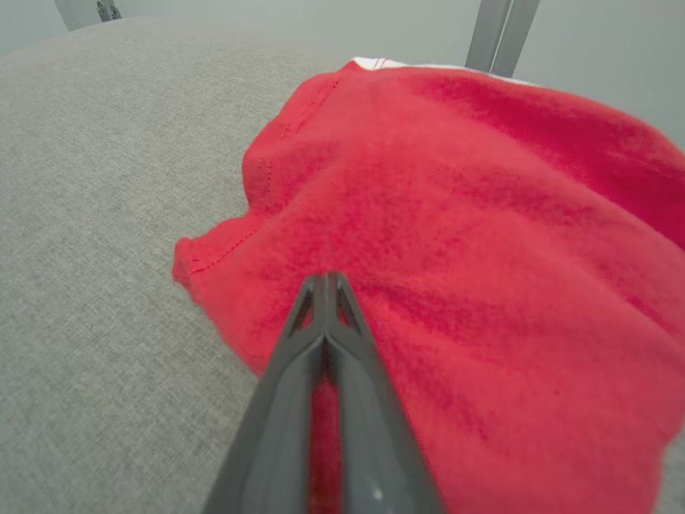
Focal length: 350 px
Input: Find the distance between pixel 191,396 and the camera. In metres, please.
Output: 0.111 metres
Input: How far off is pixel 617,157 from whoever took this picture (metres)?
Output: 0.122 metres
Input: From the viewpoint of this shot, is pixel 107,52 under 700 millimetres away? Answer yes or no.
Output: yes
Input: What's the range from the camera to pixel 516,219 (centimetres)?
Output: 10.3 centimetres
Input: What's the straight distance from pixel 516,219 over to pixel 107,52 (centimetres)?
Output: 39.7 centimetres
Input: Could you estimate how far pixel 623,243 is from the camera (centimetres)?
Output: 10.3 centimetres
